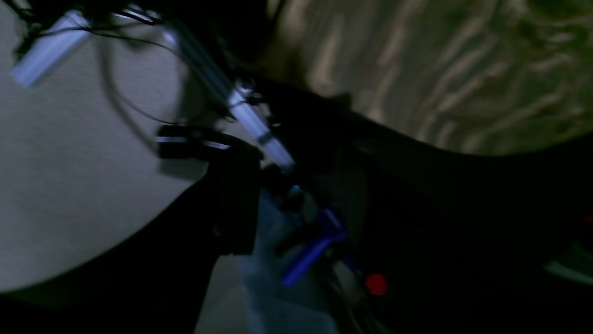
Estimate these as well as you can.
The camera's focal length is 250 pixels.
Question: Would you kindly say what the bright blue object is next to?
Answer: The bright blue object is next to the dark gripper jaws.

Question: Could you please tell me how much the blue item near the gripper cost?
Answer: The photo can't show that.

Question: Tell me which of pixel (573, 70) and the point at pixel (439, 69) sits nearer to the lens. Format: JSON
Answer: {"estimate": "point at pixel (439, 69)"}

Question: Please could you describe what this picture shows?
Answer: A dim, tilted view shows dark gripper jaws near a bright blue object and a small red round one, with a wood-grained surface above and a plain grey area to the left.

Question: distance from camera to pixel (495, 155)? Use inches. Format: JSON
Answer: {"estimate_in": 9.5}

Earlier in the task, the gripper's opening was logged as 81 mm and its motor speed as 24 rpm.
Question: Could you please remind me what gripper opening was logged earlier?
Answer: 81 mm

